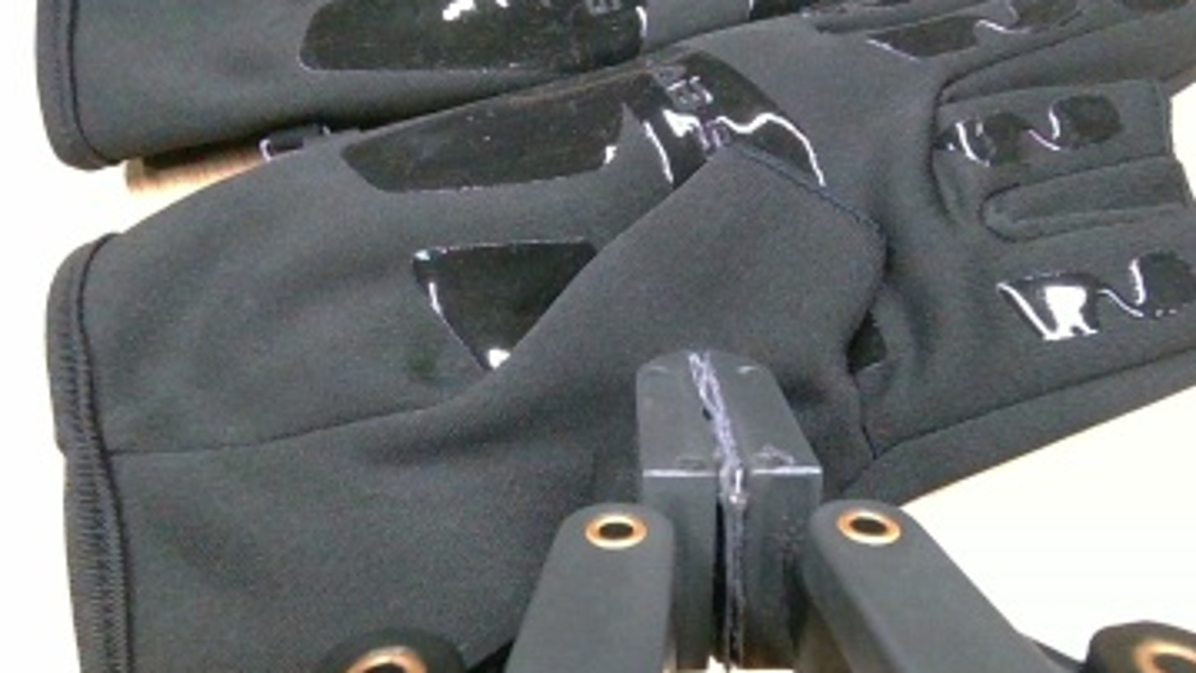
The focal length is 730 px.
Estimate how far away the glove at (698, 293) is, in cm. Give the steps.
Physical size ~ 20.0 cm
Opposite edges: (72, 520), (1165, 124)
Size in pixels = sqrt((1165 - 72)**2 + (520 - 124)**2) = 1163 px
Distance = focal length * physical size / size in pixels = 730 * 20.0 / 1163 = 12.6 cm
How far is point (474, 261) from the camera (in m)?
0.13
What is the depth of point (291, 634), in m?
0.11
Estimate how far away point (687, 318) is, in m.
0.12
